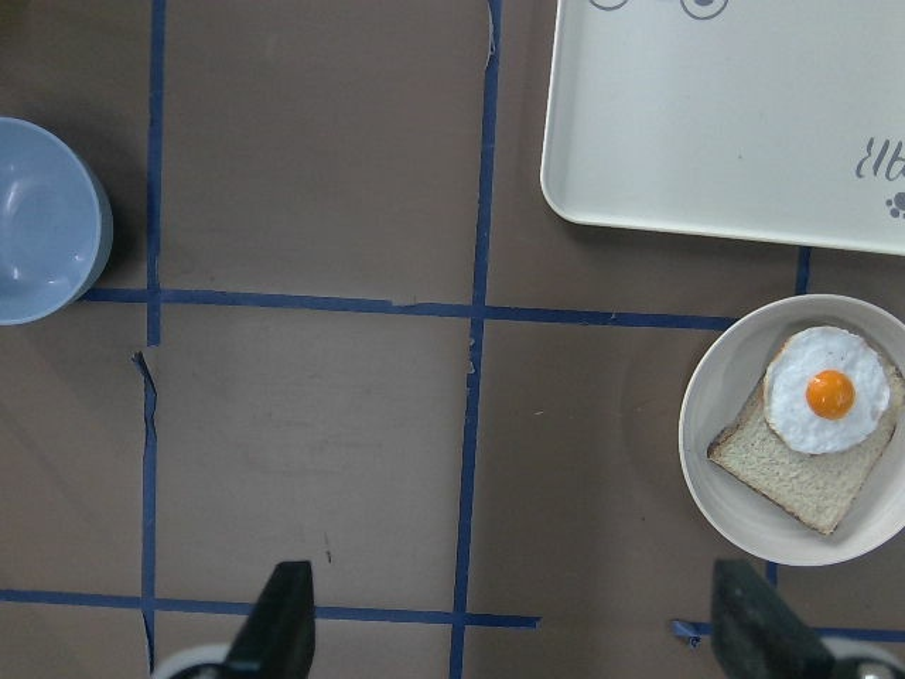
Relative to my fingers, the plate @ (737,517) is on my right.
Projected onto the approach axis, the distance from the fingertips to the plate @ (737,517) comes to 32.0 centimeters.
